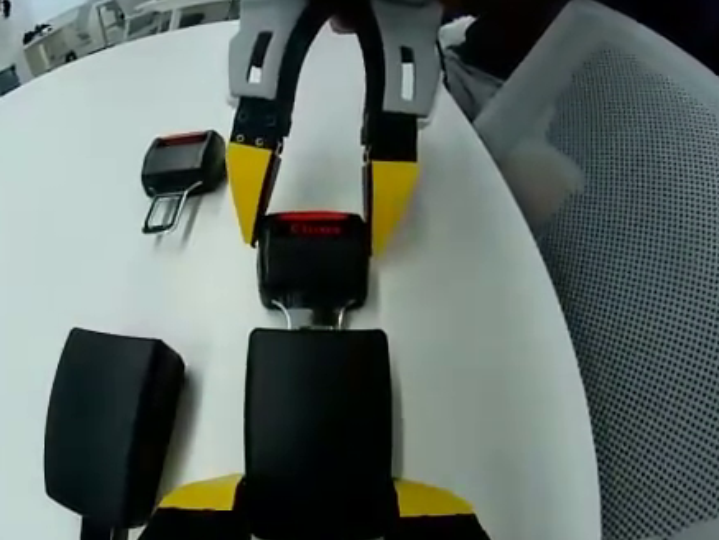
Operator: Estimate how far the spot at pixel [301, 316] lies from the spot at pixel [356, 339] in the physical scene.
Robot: ~4.2 centimeters
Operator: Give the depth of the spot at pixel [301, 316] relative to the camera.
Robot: ~15.4 centimeters
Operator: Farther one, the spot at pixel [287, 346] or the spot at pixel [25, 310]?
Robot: The spot at pixel [25, 310]
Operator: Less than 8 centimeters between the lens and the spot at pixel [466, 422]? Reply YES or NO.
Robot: NO
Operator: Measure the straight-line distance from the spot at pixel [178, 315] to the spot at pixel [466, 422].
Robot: ~14.9 centimeters
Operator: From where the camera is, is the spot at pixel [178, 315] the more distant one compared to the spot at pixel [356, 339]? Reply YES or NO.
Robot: YES
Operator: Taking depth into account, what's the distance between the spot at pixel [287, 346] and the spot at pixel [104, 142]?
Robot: ~29.0 centimeters
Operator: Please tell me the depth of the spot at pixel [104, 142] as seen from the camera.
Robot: ~24.8 centimeters
